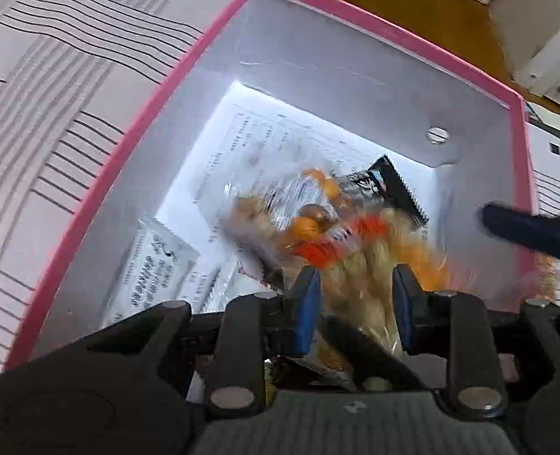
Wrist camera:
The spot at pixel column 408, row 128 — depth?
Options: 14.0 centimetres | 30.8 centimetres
30.8 centimetres

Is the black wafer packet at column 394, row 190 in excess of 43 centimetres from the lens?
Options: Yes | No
No

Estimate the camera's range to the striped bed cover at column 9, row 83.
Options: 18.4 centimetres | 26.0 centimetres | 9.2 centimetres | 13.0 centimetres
26.0 centimetres

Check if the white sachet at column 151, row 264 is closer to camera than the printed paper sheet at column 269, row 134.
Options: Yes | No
Yes

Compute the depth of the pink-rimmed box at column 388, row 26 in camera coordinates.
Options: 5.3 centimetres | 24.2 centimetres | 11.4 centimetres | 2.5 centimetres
24.2 centimetres

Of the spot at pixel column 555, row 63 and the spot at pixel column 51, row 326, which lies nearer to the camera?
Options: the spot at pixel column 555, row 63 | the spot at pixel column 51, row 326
the spot at pixel column 51, row 326

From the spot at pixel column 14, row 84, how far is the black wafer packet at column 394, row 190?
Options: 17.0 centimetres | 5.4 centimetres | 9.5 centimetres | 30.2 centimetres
30.2 centimetres

